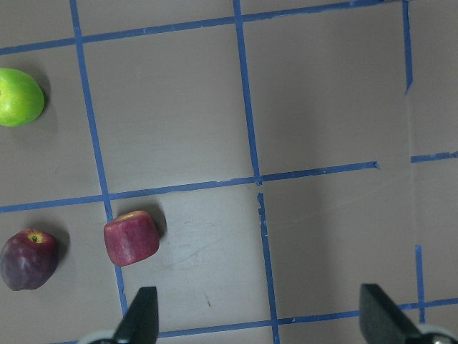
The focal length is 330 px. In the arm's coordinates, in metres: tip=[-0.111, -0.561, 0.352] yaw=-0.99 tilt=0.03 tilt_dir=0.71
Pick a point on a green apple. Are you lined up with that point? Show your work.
Green apple: pixel (21, 94)
Spot straight below the gripper: (241, 192)
Gap right in the image ≈ -0.299 m
Gap up in the image ≈ 0.147 m
Image right, in the arm's axes = (cos(yaw), sin(yaw)) = (cos(-0.99), sin(-0.99)) = (0.549, -0.836)
Image up, in the arm's axes = (-sin(yaw), cos(yaw)) = (0.836, 0.549)
Move = gap right · image right + gap up · image up = -0.299 · (0.549, -0.836) + 0.147 · (0.836, 0.549) = (-0.041, 0.331) m
Target = tip + move = (-0.111, -0.561) + (-0.041, 0.331) = (-0.152, -0.230) m
Distance to move = √((-0.041)² + 0.331²) = 0.334 m
Lined up (within 0.02 m)? 0.334 ≥ 0.02, so no
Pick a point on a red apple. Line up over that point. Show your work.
Red apple: pixel (131, 236)
Spot straight below the gripper: (241, 192)
Gap right in the image ≈ -0.156 m
Gap up in the image ≈ -0.050 m
Image right, in the arm's axes = (cos(yaw), sin(yaw)) = (cos(-0.99), sin(-0.99)) = (0.549, -0.836)
Image up, in the arm's axes = (-sin(yaw), cos(yaw)) = (0.836, 0.549)
Move = gap right · image right + gap up · image up = -0.156 · (0.549, -0.836) + (-0.050) · (0.836, 0.549) = (-0.127, 0.103) m
Target = tip + move = (-0.111, -0.561) + (-0.127, 0.103) = (-0.238, -0.458) m
Distance to move = √((-0.127)² + 0.103²) = 0.164 m
Lined up before moving (within 0.02 m)? 0.164 ≥ 0.02, so no
